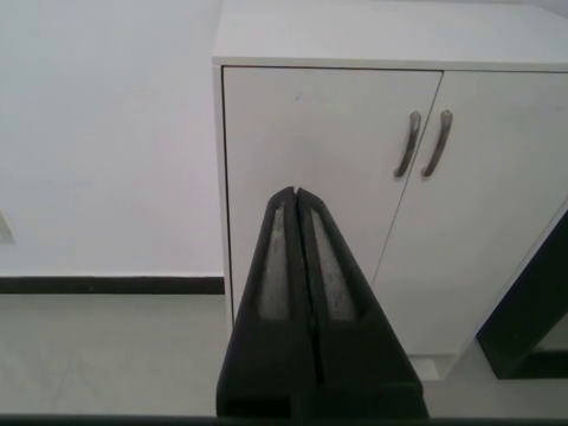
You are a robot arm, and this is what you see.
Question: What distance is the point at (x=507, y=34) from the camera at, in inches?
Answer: 19.8in

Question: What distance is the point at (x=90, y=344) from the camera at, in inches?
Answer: 37.4in

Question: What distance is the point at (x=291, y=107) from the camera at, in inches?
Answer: 17.2in

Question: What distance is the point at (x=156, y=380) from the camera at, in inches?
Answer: 35.5in

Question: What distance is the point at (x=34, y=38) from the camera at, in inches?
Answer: 24.6in

